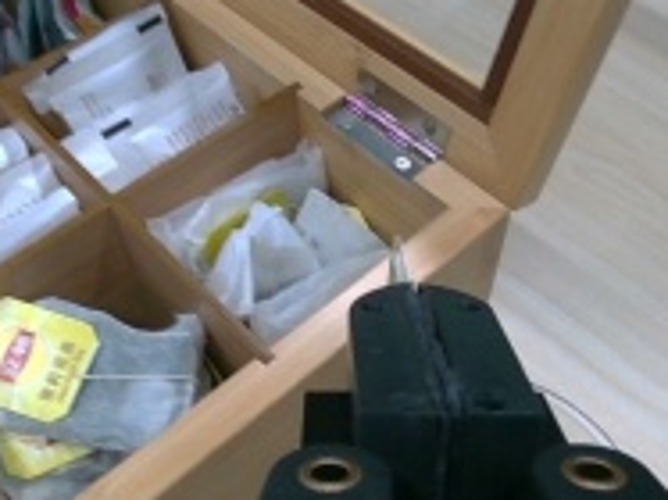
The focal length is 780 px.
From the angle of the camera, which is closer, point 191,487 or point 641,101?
point 191,487

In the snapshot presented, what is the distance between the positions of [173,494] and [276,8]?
16.2 centimetres

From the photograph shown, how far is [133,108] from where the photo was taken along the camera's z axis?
0.26m

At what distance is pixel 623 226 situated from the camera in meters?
0.31

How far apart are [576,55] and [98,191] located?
13.4cm

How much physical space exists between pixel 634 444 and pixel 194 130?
18.0cm

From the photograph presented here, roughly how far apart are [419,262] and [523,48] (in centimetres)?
6.1

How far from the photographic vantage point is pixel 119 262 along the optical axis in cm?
23.7

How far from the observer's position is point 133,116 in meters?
0.25

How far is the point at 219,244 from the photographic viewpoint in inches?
9.14

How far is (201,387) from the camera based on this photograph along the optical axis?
0.21 meters

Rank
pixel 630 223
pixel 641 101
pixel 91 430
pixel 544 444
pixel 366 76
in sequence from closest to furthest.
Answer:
pixel 544 444
pixel 91 430
pixel 366 76
pixel 630 223
pixel 641 101

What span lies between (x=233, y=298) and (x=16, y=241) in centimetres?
6.5

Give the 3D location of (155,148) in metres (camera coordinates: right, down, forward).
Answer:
(-0.058, -0.033, 0.258)

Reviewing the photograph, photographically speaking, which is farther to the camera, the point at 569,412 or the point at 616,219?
the point at 616,219

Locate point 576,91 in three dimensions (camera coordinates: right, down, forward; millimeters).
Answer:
(62, -40, 200)

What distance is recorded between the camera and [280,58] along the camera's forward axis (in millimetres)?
257

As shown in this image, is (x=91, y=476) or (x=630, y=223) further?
(x=630, y=223)

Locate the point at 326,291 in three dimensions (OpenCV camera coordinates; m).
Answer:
(-0.002, 0.012, 0.217)

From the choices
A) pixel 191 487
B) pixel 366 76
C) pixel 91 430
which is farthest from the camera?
pixel 366 76

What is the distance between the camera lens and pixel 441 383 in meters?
0.08

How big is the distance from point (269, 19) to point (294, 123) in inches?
1.50

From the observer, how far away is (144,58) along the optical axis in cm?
27.7
